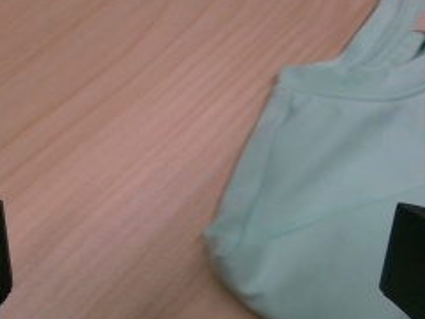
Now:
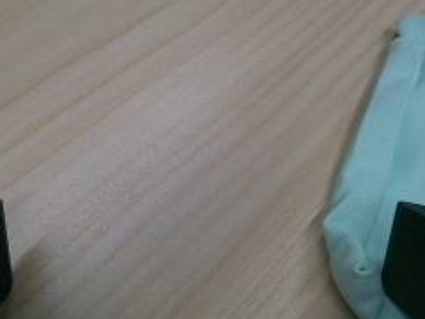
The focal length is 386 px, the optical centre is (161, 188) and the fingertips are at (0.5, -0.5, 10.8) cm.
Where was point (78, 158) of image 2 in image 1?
[36, 197]
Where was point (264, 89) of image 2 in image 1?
[175, 133]
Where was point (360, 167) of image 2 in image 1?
[236, 190]
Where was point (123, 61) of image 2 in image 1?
[70, 119]
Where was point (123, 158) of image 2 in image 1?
[68, 194]
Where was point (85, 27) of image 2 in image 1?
[43, 94]
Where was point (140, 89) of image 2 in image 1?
[82, 140]
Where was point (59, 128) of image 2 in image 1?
[23, 175]
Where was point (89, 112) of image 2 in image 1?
[44, 161]
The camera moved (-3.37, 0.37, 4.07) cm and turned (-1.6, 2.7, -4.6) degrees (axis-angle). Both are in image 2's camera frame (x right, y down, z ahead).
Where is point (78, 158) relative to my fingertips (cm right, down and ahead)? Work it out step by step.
In image 1: (36, 197)
Lens distortion: small
Corrected for the turn = (36, 197) rotated by (1.6, -2.7, 4.6) degrees = (16, 175)
Parallax in x = 16 - 78 = -62 px
Pixels from centre = 16 - 161 = -145 px
Depth = (focal length × move right - pixels from centre × move ahead) / parallax = (386 × (-3.37) - (-145) × 4.07) / (-62) = (-1300.82 - (-590.15)) / (-62) = -710.67 / (-62) = 11.5 cm
Right of the camera = (x - centre x) × depth / focal length = (78 - 161) × 11.5 / 386 = -2.5 cm
Down from the camera = (y - centre y) × depth / focal length = (158 - 188) × 11.5 / 386 = -0.9 cm
From the fingertips = (right, down, depth) - fingertips = (-2.5, -0.9, 11.5) - (0.5, -0.5, 10.8) = (-3.0, -0.4, 0.7) cm
Is that point where the fingertips would close? maybe
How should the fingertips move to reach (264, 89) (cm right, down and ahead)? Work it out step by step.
In image 1: (175, 133)
Lens distortion: small
Corrected for the turn = (175, 133) rotated by (1.6, -2.7, 4.6) degrees = (162, 123)
Parallax in x = 162 - 264 = -102 px
Pixels from centre = 162 - 161 = 1 px
Depth = (focal length × move right - pixels from centre × move ahead) / parallax = (386 × (-3.37) - 1 × 4.07) / (-102) = (-1300.82 - 4.07) / (-102) = -1304.89 / (-102) = 12.8 cm
Right of the camera = (x - centre x) × depth / focal length = (264 - 161) × 12.8 / 386 = 3.4 cm
Down from the camera = (y - centre y) × depth / focal length = (89 - 188) × 12.8 / 386 = -3.3 cm
From the fingertips = (right, down, depth) - fingertips = (3.4, -3.3, 12.8) - (0.5, -0.5, 10.8) = (2.9, -2.8, 2.0) cm
Is that point where the fingertips would close? no
